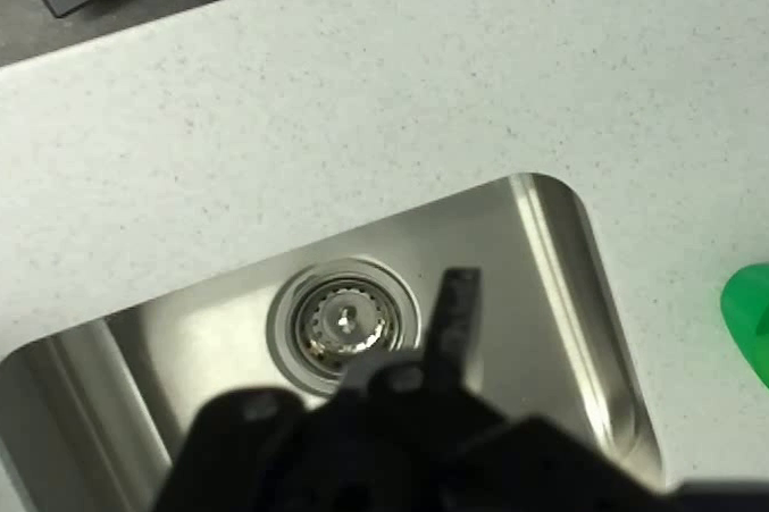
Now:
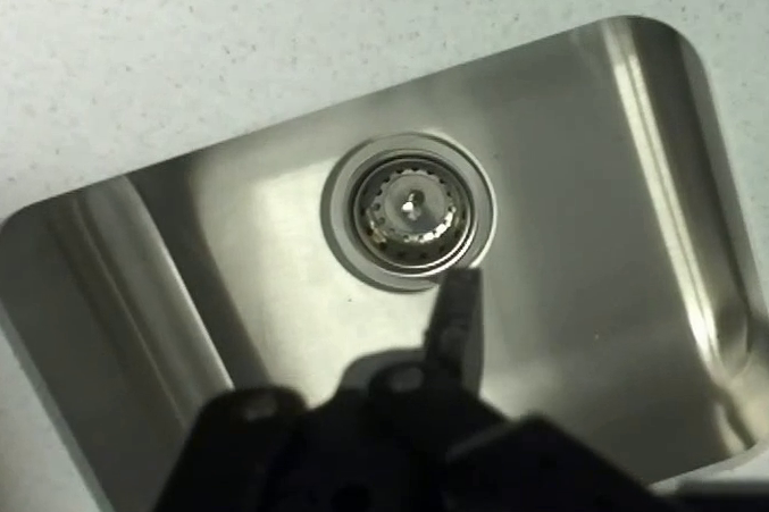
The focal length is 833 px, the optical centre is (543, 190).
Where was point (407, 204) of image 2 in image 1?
[341, 319]
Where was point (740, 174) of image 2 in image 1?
[618, 291]
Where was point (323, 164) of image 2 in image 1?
[269, 288]
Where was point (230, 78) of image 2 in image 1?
[206, 232]
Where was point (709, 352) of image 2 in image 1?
[604, 436]
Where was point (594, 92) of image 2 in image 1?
[502, 220]
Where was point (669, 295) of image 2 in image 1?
[569, 389]
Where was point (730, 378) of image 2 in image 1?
[624, 458]
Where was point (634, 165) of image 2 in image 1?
[537, 279]
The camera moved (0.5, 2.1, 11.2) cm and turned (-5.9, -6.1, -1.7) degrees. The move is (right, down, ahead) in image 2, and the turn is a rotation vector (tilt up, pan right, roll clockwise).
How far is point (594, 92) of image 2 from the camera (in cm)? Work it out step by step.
In image 1: (502, 220)
Lens distortion: small
Without the rotation = (502, 220) rotated by (5.9, 6.1, 1.7) degrees = (591, 134)
Shift in y = 134 − 92 = 42 px
Pixels from centre = 134 − 190 = -56 px
Depth = (focal length × move down − pixels from centre × move ahead) / shift = (833 × 2.1 − (-56) × 11.2) / 42 = (1749.3 − (-627.2)) / 42 = 2376.5 / 42 = 56.6 cm
